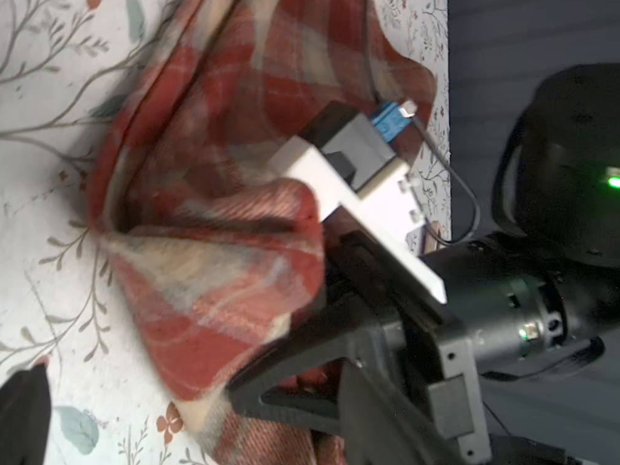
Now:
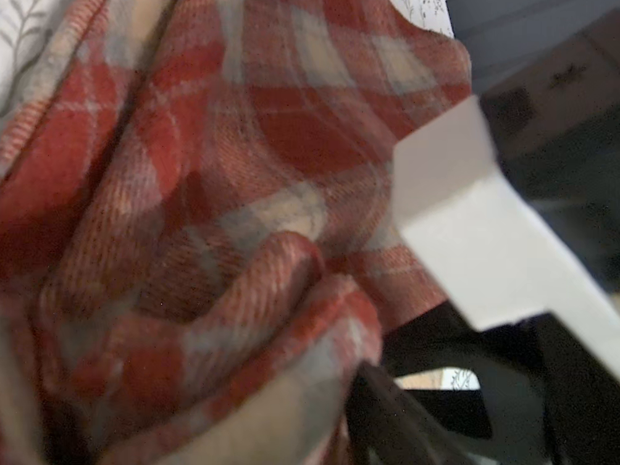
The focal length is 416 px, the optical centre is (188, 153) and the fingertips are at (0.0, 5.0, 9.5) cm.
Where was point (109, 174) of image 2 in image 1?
[184, 104]
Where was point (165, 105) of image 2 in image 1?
[217, 75]
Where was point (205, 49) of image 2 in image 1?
[243, 46]
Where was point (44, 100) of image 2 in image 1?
[163, 62]
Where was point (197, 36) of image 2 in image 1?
[239, 38]
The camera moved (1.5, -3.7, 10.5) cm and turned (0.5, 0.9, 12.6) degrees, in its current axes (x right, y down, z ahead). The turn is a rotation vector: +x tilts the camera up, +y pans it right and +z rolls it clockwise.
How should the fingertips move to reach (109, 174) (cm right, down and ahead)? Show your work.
In image 1: (184, 104)
Lens distortion: small, but non-square pixels can throw off triangulation
Depth ~ 11.4 cm
Right of the camera = (x - centre x) * depth / focal length = (109 - 188) * 11.4 / 416 = -2.2 cm
Down from the camera = (y - centre y) * depth / focal length = (174 - 153) * 11.4 / 416 = 0.6 cm
From the fingertips = (right, down, depth) - fingertips = (-2.2, 0.6, 11.4) - (0.0, 5.0, 9.5) = (-2.2, -4.4, 1.9) cm
Would the fingertips close on that exact spot? no
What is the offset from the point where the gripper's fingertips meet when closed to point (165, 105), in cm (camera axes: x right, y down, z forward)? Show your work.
In image 1: (217, 75)
Lens distortion: small, but non-square pixels can throw off triangulation
Depth ~ 12.6 cm
Right of the camera = (x - centre x) * depth / focal length = (165 - 188) * 12.6 / 416 = -0.7 cm
Down from the camera = (y - centre y) * depth / focal length = (105 - 153) * 12.6 / 416 = -1.5 cm
From the fingertips = (right, down, depth) - fingertips = (-0.7, -1.5, 12.6) - (0.0, 5.0, 9.5) = (-0.7, -6.5, 3.1) cm
Would the fingertips close on that exact spot? no
